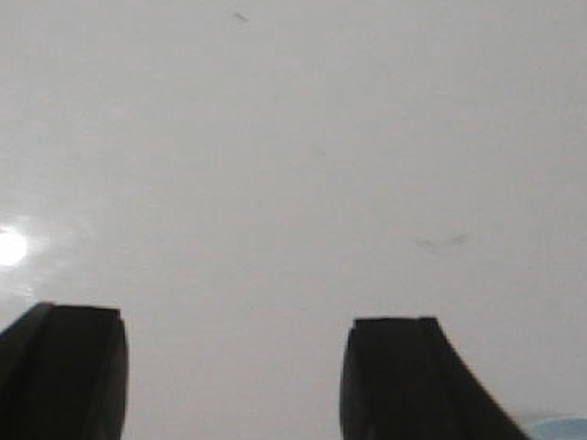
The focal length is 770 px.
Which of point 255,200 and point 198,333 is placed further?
point 255,200

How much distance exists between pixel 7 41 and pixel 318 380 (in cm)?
32.4

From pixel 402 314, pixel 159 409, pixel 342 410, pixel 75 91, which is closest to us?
pixel 342 410

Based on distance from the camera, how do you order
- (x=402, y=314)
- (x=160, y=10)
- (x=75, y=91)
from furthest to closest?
(x=160, y=10) → (x=75, y=91) → (x=402, y=314)

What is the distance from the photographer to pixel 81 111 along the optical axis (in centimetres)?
53.1

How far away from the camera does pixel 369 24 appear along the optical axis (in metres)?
0.588

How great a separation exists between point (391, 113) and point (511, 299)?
0.501ft

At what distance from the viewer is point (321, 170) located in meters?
0.533

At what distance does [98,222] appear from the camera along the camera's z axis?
499mm

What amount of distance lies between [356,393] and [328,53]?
49.3cm

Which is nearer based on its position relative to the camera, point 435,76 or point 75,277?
point 75,277

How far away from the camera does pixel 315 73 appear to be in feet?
1.852

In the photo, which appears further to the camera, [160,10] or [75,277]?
[160,10]

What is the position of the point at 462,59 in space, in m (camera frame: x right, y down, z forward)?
(0.126, -0.120, 0.584)

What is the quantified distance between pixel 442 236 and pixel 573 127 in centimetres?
13.6

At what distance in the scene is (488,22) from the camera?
1.971 ft

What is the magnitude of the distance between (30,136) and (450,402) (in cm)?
47.3

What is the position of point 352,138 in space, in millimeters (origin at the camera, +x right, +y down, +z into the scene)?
(41, -57, 546)

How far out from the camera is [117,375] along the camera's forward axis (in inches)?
4.22

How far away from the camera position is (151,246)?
497 millimetres

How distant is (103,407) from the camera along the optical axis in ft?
0.317

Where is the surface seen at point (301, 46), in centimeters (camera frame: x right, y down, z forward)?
(0.6, -12.9, 57.3)

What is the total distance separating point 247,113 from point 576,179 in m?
0.233
